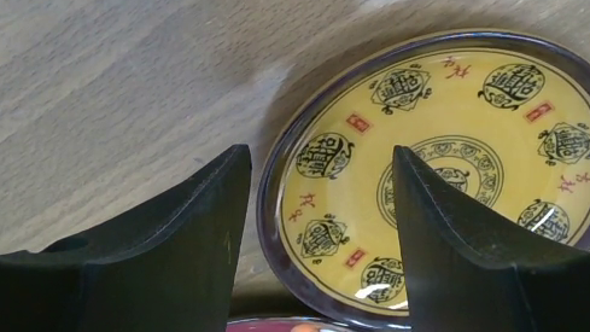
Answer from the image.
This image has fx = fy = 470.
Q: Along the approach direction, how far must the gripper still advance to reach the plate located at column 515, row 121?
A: 3.2 centimetres
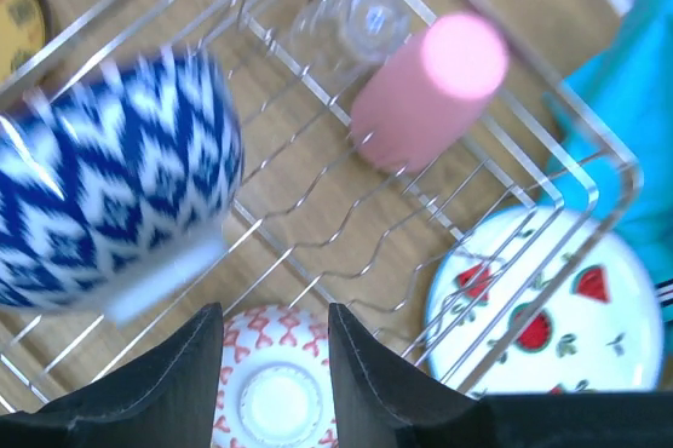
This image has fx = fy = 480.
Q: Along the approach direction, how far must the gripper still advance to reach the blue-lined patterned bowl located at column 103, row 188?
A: 0.9 centimetres
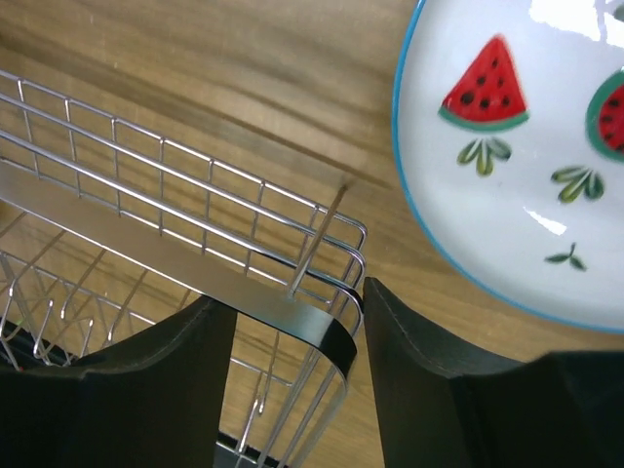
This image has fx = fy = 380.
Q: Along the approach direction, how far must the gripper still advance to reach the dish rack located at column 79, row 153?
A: 14.0 centimetres
